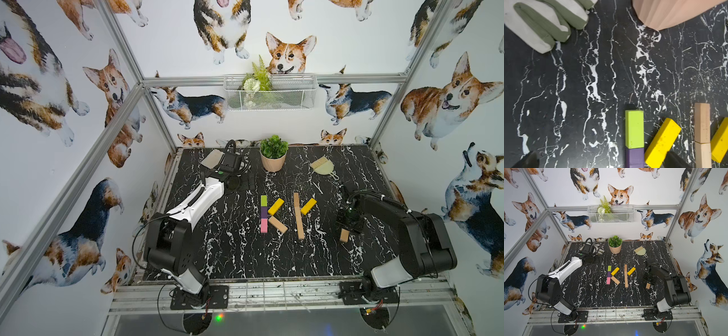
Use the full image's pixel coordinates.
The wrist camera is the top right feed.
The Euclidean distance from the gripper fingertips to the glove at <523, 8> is 23 centimeters.
